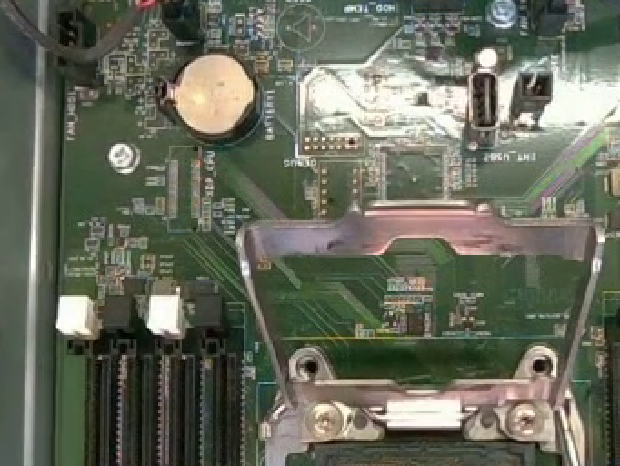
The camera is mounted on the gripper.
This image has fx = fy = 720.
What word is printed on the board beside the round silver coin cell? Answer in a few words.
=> BATTERY1, in white letters
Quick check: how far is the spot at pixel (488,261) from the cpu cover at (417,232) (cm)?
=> Roughly 1.9 cm in a straight line.
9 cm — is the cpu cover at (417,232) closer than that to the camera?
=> No
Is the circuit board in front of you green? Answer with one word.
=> Yes
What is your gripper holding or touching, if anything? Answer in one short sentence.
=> No gripper is visible in the photo, so I can't see it holding or touching anything.
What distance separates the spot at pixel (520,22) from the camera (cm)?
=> 17.9 cm, roughly.
